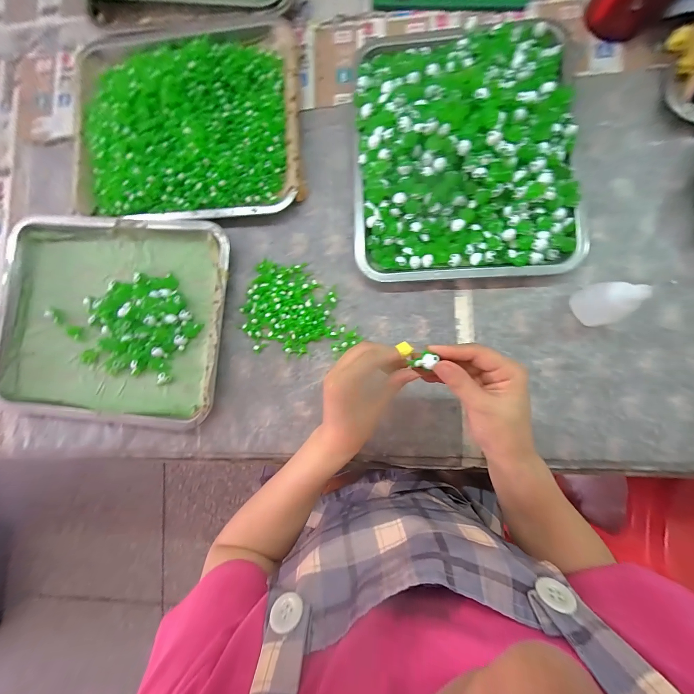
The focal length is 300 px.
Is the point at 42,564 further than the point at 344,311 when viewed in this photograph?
Yes

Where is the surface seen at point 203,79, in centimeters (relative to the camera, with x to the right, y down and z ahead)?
(-17.8, -33.2, 37.1)

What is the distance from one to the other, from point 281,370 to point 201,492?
104.0 cm

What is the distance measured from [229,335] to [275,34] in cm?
39.0

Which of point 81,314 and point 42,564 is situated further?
point 42,564

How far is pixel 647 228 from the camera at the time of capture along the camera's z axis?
341 mm

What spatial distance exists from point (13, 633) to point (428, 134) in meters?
2.15

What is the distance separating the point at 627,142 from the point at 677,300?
193 millimetres

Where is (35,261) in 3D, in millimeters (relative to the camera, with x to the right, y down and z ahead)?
(-430, -117, 413)

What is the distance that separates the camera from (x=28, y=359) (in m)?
0.41

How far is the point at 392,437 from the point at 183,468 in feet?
3.53

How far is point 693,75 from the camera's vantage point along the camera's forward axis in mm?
324

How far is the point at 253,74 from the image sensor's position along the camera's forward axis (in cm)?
38.6

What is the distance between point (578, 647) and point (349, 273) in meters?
0.37

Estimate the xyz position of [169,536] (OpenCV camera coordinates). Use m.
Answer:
(-0.680, 0.723, 1.144)

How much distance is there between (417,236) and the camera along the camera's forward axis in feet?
1.18

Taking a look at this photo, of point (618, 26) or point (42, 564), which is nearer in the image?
point (618, 26)

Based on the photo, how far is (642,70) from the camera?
0.35 metres

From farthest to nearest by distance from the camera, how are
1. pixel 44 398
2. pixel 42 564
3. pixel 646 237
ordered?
pixel 42 564 → pixel 44 398 → pixel 646 237

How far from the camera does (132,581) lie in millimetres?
1130

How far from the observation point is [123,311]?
14.94 inches

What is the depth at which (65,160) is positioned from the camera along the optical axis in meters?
0.42

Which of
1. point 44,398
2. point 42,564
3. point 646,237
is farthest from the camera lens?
point 42,564
